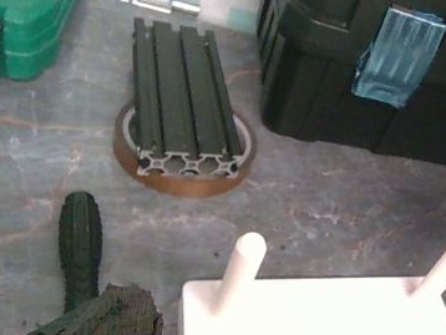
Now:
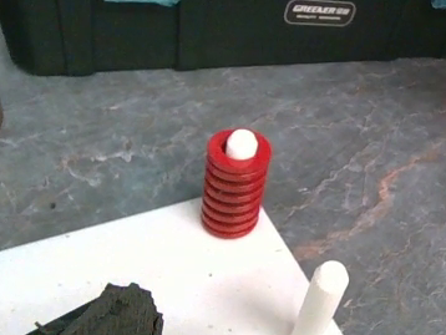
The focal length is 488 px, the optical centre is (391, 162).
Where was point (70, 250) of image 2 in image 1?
[303, 292]
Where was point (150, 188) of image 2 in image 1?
[349, 252]
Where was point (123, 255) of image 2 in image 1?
[339, 308]
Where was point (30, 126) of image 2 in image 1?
[269, 175]
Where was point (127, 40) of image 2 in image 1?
[350, 123]
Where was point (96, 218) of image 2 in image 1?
[311, 267]
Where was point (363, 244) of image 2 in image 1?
out of view
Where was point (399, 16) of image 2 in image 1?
out of view
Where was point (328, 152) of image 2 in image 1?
out of view
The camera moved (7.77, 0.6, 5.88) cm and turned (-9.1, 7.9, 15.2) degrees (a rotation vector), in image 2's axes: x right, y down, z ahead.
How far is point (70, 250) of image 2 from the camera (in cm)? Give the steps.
Match in image 1: (303, 292)
Lens distortion: too large to triangulate
Depth ≈ 23.0 cm
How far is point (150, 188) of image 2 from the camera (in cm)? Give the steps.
Match in image 1: (349, 252)
Lens distortion: small
With the camera's turn undone = (349, 252) rotated by (9.1, -7.9, -15.2) degrees = (297, 192)
Disparity in x = 297 − 150 = 147 px
Pixels from centre = 297 − 391 = -94 px
Depth = (focal length × move right − pixels from centre × move ahead) ÷ disparity = (488 × 7.77 − (-94) × 5.88) ÷ 147 = (3791.76 − (-552.72)) ÷ 147 = 4344.48 ÷ 147 = 29.6 cm
